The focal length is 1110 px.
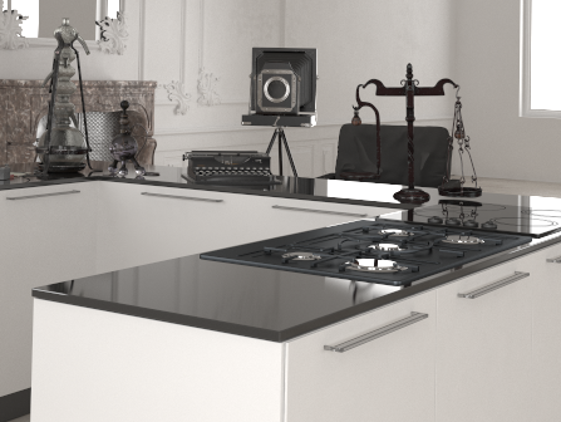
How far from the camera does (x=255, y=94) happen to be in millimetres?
8592

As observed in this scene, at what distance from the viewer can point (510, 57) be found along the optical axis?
14748mm

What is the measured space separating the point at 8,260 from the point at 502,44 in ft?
37.9

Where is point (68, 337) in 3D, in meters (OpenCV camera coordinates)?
(-0.41, 0.24, 2.20)

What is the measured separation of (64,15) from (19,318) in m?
4.69

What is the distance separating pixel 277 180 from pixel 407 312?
2199 mm

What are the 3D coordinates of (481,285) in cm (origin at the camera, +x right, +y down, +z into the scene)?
(47, 17, 269)

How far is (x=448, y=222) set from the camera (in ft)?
11.0

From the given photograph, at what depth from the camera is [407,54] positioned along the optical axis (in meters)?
13.8

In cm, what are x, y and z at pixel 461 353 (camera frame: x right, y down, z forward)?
(40, 31, 261)

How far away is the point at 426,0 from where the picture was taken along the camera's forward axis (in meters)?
14.2

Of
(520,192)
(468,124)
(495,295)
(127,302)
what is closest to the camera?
(127,302)

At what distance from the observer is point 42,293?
7.28 feet

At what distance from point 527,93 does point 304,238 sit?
487 inches

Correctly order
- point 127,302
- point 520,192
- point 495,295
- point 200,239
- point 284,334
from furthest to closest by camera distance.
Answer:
point 520,192, point 200,239, point 495,295, point 127,302, point 284,334

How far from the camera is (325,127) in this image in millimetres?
12167

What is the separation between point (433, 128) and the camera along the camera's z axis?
8122 millimetres

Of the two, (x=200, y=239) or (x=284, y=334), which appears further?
(x=200, y=239)

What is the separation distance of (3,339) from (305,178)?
1.37 m

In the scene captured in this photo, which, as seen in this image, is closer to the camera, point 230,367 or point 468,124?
point 230,367

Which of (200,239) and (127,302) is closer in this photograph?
(127,302)

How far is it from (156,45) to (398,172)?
2653 mm

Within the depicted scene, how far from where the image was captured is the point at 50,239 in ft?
14.4
